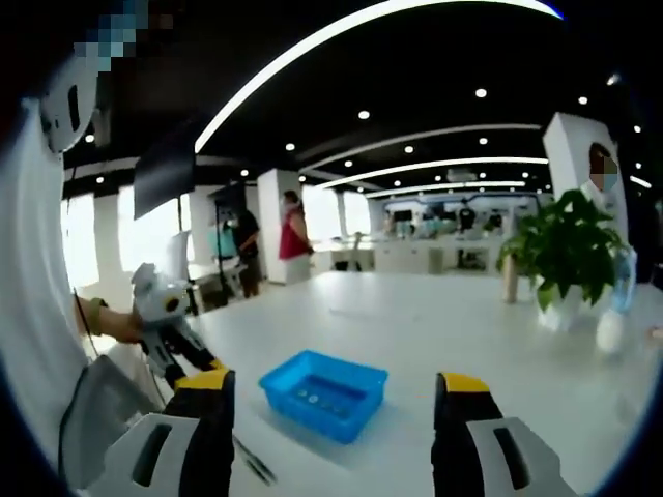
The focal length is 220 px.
Estimate depth: the container @ (323, 393). Report lengths in metres. A rough figure will do.
Answer: 0.3 m
Which is closer to the camera if you compare the spot at pixel (445, 207) and the spot at pixel (211, 184)?
Answer: the spot at pixel (211, 184)
Does the camera see the spot at pixel (322, 302) at a greater distance than the spot at pixel (196, 214)? (Y/N)
Answer: N
From where the camera is, is the spot at pixel (493, 264) the more distant one compared to the spot at pixel (347, 334)? (Y/N)
Answer: Y
Give me the range from the camera to the spot at pixel (253, 172). Report lengths in metres. A rough figure will do.
Answer: 4.0 m
Compute the norm of the vector from the container @ (323, 393) to the spot at pixel (493, 264). Report lengths in metres. A rough figure will do.
Answer: 2.6 m
